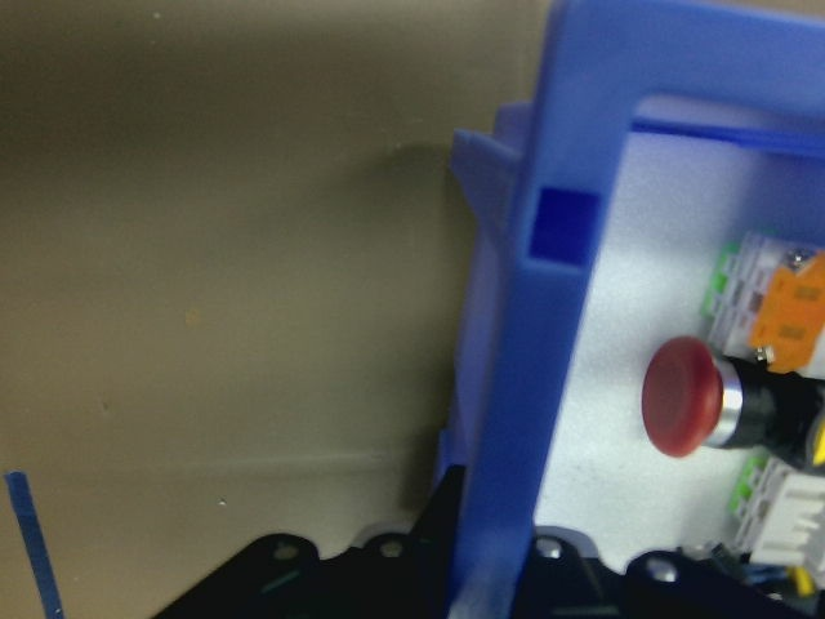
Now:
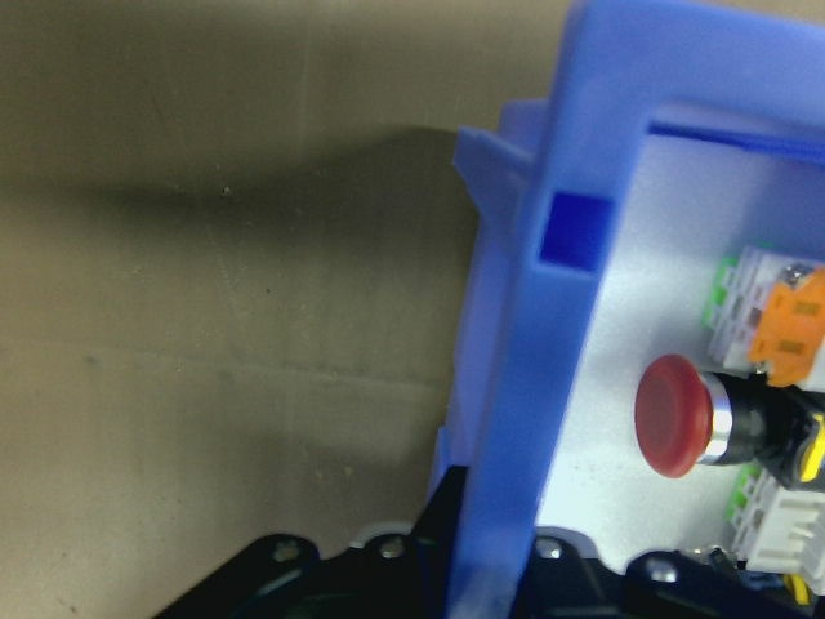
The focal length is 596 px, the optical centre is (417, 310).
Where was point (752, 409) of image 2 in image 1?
moved
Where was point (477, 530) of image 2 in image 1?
moved
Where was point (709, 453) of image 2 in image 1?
moved
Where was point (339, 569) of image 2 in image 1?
on the gripper
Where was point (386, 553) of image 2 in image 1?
on the gripper
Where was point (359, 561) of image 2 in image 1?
on the gripper
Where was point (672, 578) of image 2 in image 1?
on the gripper
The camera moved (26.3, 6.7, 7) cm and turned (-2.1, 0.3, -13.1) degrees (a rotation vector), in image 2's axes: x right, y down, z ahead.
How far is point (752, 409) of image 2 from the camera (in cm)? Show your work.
In image 1: it moved, so can't triangulate
Estimated depth ≈ 15.7 cm
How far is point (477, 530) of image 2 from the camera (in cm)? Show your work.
In image 1: it moved, so can't triangulate
Estimated depth ≈ 9.4 cm
